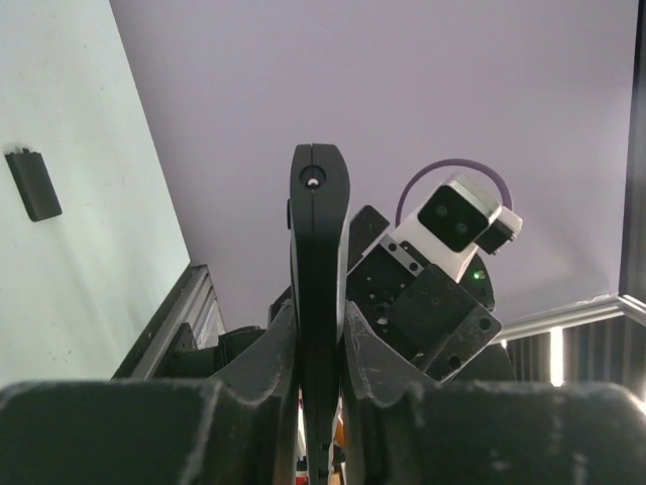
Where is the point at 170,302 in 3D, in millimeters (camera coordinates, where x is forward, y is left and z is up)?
(611, 243, -89)

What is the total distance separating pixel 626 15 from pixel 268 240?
0.80 m

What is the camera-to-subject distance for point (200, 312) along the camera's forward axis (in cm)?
69.8

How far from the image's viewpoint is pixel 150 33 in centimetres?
66.0

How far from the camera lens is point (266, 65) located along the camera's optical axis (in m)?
0.69

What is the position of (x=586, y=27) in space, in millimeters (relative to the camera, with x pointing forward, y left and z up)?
(732, -488, 408)

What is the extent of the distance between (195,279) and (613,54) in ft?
2.98

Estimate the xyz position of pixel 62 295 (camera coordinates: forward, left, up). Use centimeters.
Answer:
(34.3, 23.2, -4.4)

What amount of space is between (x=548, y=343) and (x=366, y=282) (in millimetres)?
3530

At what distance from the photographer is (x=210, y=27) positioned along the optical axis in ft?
2.19

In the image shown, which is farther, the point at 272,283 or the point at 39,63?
the point at 272,283

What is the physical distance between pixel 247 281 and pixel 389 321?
1.932 ft

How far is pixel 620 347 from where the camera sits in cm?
247.7

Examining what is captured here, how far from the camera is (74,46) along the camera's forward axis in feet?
1.50

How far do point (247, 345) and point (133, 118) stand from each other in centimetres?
38.2

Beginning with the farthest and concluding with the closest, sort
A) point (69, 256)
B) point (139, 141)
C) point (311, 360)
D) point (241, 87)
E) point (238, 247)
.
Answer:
point (238, 247), point (241, 87), point (139, 141), point (69, 256), point (311, 360)

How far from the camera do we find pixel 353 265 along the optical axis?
258 millimetres

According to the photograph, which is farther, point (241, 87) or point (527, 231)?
point (527, 231)

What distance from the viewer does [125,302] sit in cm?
45.4

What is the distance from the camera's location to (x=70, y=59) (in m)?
0.44

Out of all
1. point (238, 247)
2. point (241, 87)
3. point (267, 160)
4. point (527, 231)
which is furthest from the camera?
point (527, 231)

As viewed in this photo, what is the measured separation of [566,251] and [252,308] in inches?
27.86

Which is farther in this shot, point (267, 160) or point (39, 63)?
point (267, 160)
